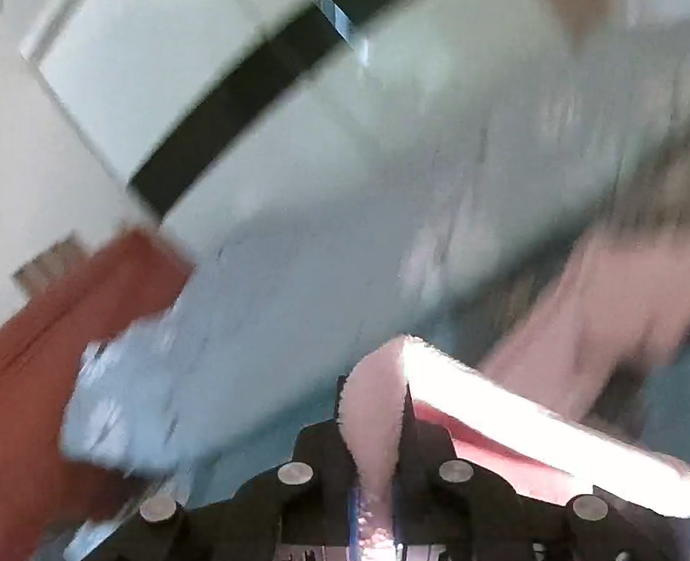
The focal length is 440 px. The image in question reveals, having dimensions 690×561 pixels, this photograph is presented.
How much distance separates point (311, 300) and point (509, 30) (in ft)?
4.62

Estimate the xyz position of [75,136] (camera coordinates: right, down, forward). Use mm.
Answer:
(-1483, -771, 1961)

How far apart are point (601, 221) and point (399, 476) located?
0.56 meters

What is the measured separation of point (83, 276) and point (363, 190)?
1166mm

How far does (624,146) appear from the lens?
505 mm

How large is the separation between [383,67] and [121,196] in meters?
1.47

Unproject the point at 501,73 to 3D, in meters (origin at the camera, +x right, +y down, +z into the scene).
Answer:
(0.645, -0.861, 1.590)

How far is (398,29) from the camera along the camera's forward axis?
62.45 inches

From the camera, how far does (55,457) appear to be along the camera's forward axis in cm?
97.7

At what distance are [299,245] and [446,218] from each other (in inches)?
34.55

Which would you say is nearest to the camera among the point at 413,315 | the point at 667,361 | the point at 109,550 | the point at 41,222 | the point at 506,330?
the point at 109,550

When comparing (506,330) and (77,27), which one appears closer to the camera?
(506,330)

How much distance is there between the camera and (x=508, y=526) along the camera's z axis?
63 mm

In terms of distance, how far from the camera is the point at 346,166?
1879 millimetres

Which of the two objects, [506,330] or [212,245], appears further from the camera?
[212,245]

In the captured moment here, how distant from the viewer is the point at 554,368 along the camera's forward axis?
379 millimetres

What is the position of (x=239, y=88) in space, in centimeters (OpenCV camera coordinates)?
(-48.1, -85.6, 179.3)

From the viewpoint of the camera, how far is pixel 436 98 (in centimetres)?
168.5

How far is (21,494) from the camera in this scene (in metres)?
0.82

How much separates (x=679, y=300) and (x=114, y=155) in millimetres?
2407

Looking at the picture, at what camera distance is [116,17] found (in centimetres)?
167.7

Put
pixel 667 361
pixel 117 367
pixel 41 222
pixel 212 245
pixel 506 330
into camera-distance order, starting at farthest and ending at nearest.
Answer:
pixel 212 245, pixel 41 222, pixel 117 367, pixel 506 330, pixel 667 361

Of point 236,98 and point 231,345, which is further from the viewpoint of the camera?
point 236,98
